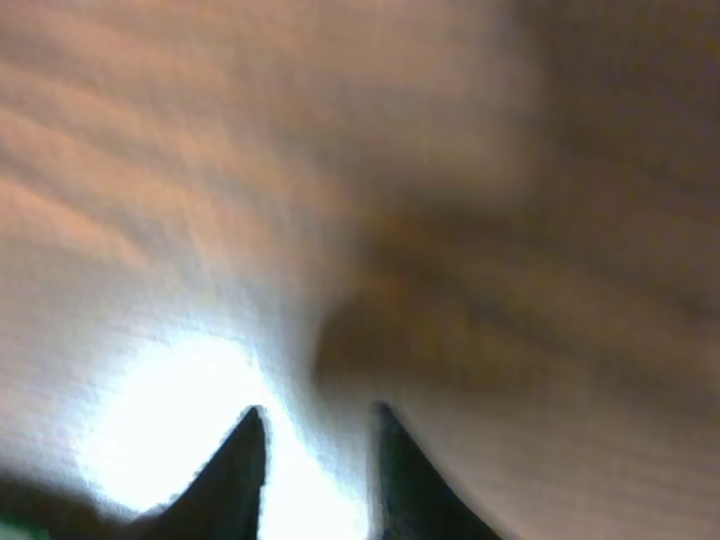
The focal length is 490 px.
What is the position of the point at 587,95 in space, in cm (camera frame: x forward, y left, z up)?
(11.7, -5.2, 4.0)

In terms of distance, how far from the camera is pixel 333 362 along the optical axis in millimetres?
118

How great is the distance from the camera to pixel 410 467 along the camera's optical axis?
0.069 meters

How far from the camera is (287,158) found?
11.7cm

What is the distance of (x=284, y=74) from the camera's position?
117 millimetres

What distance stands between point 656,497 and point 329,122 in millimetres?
116

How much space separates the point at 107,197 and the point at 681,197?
137 mm

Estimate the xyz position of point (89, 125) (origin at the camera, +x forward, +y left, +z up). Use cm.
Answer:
(11.7, 6.9, 3.7)

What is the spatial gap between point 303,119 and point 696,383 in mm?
109

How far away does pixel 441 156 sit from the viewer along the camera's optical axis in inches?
4.61

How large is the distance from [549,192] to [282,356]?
0.074 m

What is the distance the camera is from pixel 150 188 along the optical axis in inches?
4.61

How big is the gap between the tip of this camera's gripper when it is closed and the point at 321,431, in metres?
0.025

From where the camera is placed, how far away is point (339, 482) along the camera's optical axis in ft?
0.390

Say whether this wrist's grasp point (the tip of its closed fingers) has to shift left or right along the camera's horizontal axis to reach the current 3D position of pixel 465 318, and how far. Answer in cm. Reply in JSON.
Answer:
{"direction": "right", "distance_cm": 3.5}

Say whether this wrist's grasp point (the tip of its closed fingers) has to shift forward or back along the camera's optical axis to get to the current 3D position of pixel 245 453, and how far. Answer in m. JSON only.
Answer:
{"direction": "back", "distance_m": 0.023}

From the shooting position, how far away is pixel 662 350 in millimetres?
118

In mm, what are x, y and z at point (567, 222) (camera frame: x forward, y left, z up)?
(118, -48, 11)

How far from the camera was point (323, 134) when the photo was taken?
117 millimetres

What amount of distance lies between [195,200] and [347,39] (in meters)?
0.053

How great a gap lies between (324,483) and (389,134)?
86 millimetres

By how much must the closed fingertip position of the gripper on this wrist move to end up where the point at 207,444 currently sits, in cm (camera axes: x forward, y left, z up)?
(2.4, 2.8, -0.9)
